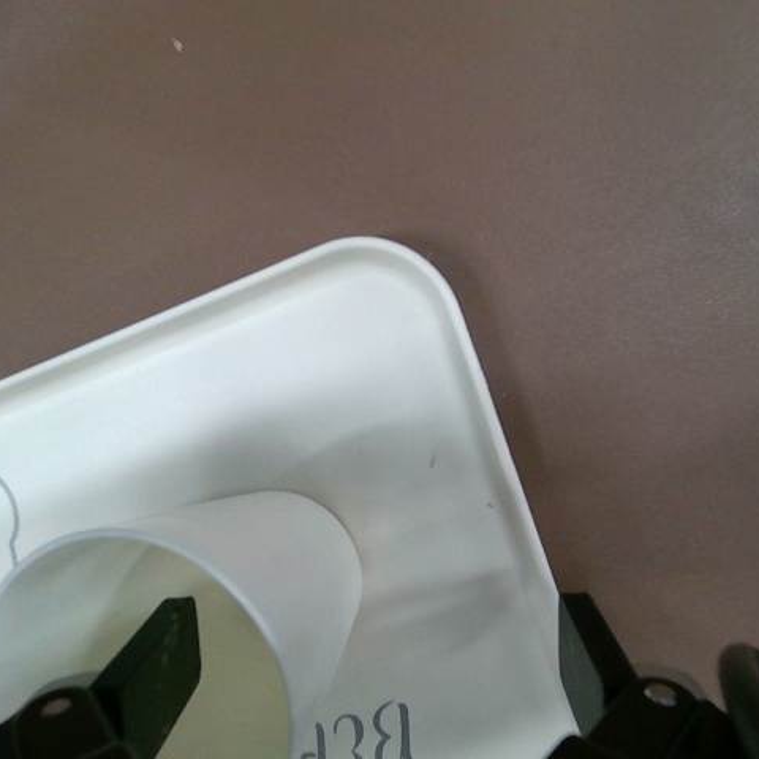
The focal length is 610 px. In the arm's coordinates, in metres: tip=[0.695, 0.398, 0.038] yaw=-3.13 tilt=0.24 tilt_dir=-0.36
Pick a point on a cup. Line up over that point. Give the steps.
Cup: pixel (268, 568)
Spot straight below the gripper: (409, 561)
Gap right in the image: about -0.020 m
Gap up in the image: about 0.016 m
Image right, in the arm's axes = (cos(yaw), sin(yaw)) = (cos(-3.13), sin(-3.13)) = (-1.000, -0.012)
Image up, in the arm's axes = (-sin(yaw), cos(yaw)) = (0.012, -1.000)
Move = gap right * image right + gap up * image up = -0.020 * (-1.000, -0.012) + 0.016 * (0.012, -1.000) = (0.020, -0.016) m
New position = tip + move = (0.695, 0.398) + (0.020, -0.016) = (0.715, 0.382) m
Distance to move = sqrt(0.020^2 + (-0.016)^2) = 0.026 m
Lined up to begin with (within 0.02 m)? 0.026 >= 0.02, so no
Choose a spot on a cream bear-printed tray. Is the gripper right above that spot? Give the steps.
Cream bear-printed tray: pixel (324, 380)
Spot straight below the gripper: (409, 561)
Gap right in the image: about -0.027 m
Gap up in the image: about 0.059 m
Image right, in the arm's axes = (cos(yaw), sin(yaw)) = (cos(-3.13), sin(-3.13)) = (-1.000, -0.012)
Image up, in the arm's axes = (-sin(yaw), cos(yaw)) = (0.012, -1.000)
Move = gap right * image right + gap up * image up = -0.027 * (-1.000, -0.012) + 0.059 * (0.012, -1.000) = (0.028, -0.059) m
New position = tip + move = (0.695, 0.398) + (0.028, -0.059) = (0.723, 0.339) m
Distance to move = sqrt(0.028^2 + (-0.059)^2) = 0.065 m
Lined up (within 0.02 m)? 0.065 >= 0.02, so no
